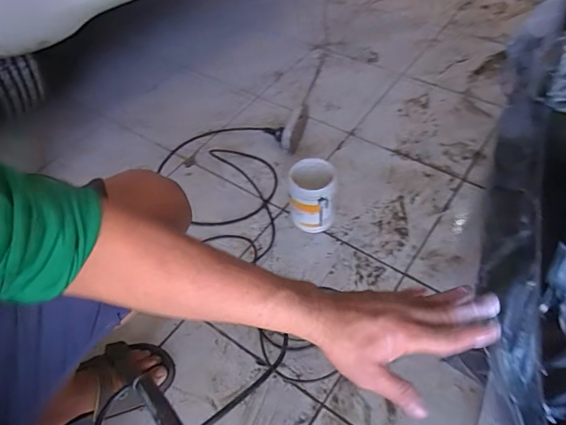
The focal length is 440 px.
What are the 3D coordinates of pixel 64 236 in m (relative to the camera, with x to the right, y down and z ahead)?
(-0.162, 0.017, 0.326)

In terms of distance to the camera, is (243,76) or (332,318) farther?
(243,76)

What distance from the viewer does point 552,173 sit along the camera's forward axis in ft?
1.409

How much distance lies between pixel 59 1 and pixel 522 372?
3.409ft

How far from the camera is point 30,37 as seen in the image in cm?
88.7

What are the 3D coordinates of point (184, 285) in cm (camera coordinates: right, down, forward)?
(-8.7, 6.4, 38.7)

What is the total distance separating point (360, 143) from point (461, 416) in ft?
2.101

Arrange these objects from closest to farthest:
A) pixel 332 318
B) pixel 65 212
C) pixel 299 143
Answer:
pixel 65 212, pixel 332 318, pixel 299 143

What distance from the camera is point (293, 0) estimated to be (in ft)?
5.272

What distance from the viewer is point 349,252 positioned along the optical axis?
910 mm

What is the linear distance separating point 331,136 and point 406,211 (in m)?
0.286

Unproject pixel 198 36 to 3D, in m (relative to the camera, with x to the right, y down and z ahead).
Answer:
(-0.277, -0.574, 1.432)

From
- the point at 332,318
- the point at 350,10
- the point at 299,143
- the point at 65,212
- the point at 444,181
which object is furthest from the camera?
the point at 350,10

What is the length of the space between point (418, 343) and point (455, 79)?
102.2cm

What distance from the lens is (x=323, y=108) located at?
3.932ft

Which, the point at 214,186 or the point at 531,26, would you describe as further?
the point at 214,186

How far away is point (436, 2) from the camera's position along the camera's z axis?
57.89 inches

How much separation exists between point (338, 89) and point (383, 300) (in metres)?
0.914

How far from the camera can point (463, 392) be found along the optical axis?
730 millimetres

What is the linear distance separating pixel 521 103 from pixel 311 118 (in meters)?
0.586

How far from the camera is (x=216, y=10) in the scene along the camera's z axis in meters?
1.493

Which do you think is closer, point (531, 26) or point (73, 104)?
point (531, 26)

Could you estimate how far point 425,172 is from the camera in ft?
3.382
